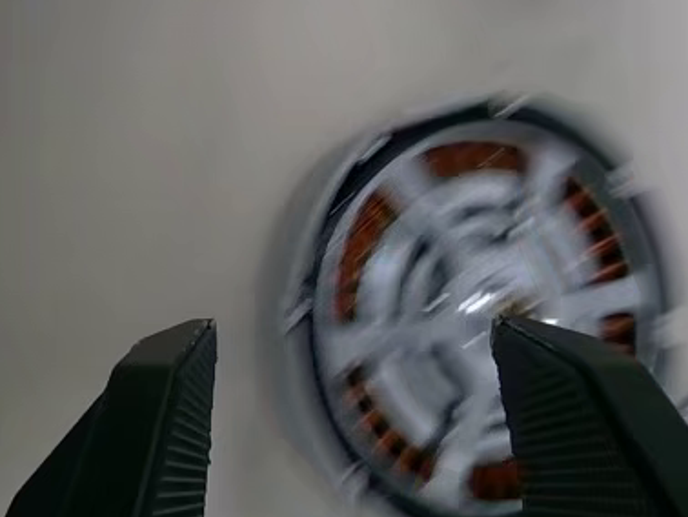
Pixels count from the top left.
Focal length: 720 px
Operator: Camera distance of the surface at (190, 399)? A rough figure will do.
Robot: I'd estimate 8 centimetres.
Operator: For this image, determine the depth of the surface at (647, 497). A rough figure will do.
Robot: Close to 6 centimetres.
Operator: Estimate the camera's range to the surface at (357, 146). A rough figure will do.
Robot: Its depth is about 15 centimetres.
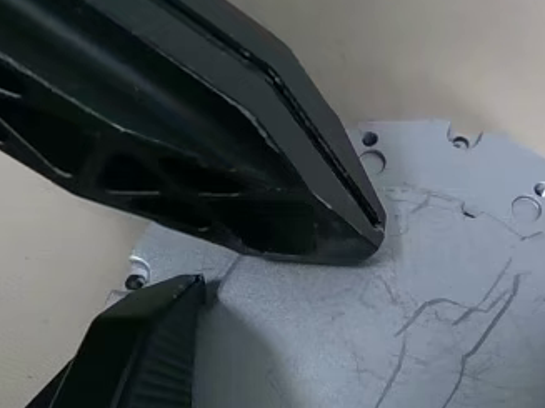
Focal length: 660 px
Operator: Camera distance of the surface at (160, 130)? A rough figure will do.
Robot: I'd estimate 8 centimetres.
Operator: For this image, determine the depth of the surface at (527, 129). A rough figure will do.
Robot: Close to 15 centimetres.
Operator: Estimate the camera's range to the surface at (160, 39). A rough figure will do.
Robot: Its depth is about 8 centimetres.
